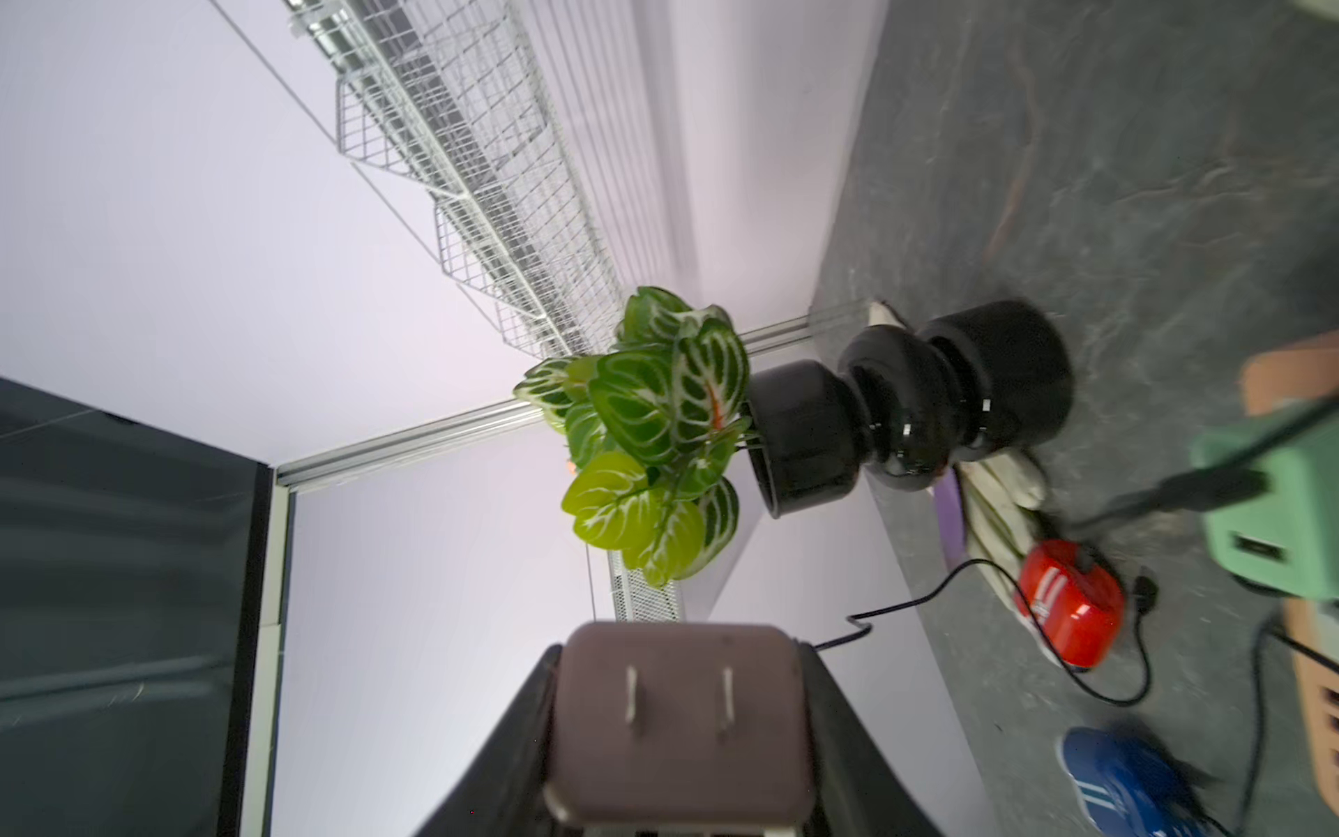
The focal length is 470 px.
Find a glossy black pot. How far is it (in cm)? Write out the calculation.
Location: (946, 393)
Edge pixels: (757, 434), (1071, 373)
Span in the image = √((1071 - 757)² + (434 - 373)²) = 320 px
Physical span ≈ 18.1 cm
Distance = focal length × physical span / span in the image = 470 × 18.1 / 320 = 26.6 cm
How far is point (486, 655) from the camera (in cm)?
69.7
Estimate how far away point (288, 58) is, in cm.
31.3
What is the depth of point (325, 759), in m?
0.68
